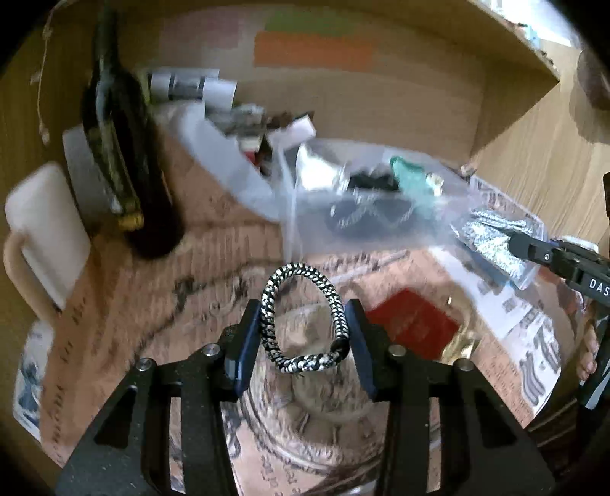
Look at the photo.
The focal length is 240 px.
1. How far away from the viewer does the surface at <358, 242> sit? Tell me briefly.
0.23 meters.
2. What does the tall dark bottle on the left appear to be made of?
The bottle appears to be made of dark glass.
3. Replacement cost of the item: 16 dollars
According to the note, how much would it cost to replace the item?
16 dollars
4. Give me the direct distance from the surface at <414, 86> to the printed table cover seen at <134, 305>. Tell me briefly.
approx 0.57 meters
5. Looking from the camera, how much further away is the surface at <241, 285> than the surface at <289, 401>? Answer in a sentence.
My estimate is 0.08 meters.
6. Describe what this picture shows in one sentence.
A black two-fingered gripper holds a black-and-white patterned ring over a cluttered surface with a printed cover, a dark bottle, a white mug and a clear plastic container.
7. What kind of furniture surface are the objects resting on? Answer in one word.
Table
